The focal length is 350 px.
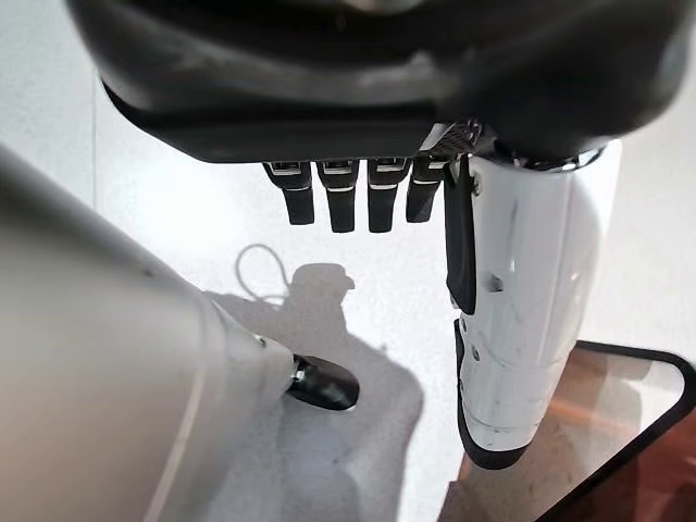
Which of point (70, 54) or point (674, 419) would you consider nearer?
point (674, 419)

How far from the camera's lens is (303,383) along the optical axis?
486mm

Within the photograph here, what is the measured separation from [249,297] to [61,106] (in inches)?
18.28

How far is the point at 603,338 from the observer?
0.618 m

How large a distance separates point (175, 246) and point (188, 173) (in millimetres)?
131

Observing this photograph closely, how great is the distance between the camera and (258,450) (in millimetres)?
480

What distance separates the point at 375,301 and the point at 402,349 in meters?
0.086

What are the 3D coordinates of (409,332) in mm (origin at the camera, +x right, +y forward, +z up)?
(83, 567, -122)

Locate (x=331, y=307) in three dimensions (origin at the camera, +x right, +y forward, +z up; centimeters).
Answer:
(-4.3, 56.1, -8.1)

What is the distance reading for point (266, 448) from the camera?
48.3 cm

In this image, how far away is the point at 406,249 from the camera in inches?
24.18

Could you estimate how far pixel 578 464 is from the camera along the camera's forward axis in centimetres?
54.3

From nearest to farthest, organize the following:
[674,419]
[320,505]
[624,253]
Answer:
[674,419]
[320,505]
[624,253]

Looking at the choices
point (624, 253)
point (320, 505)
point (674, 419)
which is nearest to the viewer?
point (674, 419)

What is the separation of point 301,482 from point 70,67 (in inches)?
30.83

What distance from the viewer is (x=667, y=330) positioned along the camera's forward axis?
0.642 m

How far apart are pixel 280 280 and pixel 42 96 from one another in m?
0.515

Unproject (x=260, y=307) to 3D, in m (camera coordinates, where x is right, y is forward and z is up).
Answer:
(-0.150, 0.544, -0.079)

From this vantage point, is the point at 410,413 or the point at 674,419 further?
the point at 410,413

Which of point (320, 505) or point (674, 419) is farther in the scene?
point (320, 505)

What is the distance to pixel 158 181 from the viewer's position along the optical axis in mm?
583

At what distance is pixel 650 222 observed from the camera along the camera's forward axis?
71.2 centimetres

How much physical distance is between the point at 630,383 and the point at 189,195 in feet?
2.639
